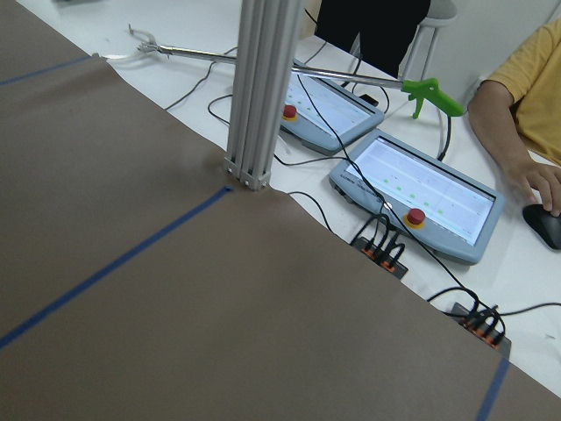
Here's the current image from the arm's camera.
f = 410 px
**Question:** What's the camera depth reading for point (67, 373) in mm? Leave out the unit.
**Answer:** 378

**Question:** Any idea how far point (297, 260) is from point (394, 229) in mm? Leave out the unit.
**Answer:** 269

**Question:** How far back from the lens is point (297, 260) in mm? Leave out the unit.
**Answer:** 514

**Question:** What distance is point (263, 260) from the camera at in mm? Leave out the unit.
**Answer:** 505

**Question:** Determine whether point (394, 229) is positioned farther from the camera than point (403, 406). Answer yes or no.
**Answer:** Yes

**Question:** From this vantage point, how far off is point (282, 16) in mm? Leave out the unit.
**Answer:** 406

**Question:** Report the depth value at point (151, 63). In mm, please. Leave out the unit.
**Answer:** 951

**Question:** how far is point (67, 373) from point (403, 406) in real life
In mm, please. Leave out the unit.
**Answer:** 330

